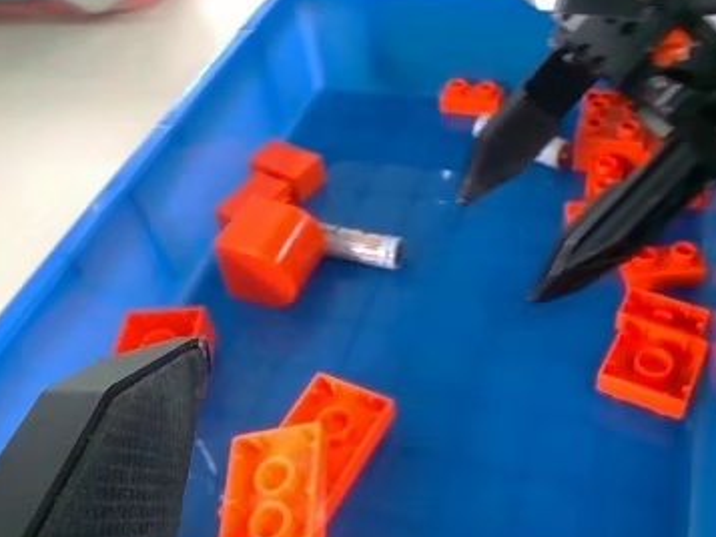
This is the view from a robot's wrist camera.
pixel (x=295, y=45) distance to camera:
15.2 inches.
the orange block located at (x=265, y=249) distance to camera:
11.3 inches.
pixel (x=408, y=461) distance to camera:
9.7 inches.
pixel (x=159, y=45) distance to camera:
19.1 inches.
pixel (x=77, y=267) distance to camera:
10.2 inches.
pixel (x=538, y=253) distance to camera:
12.0 inches.
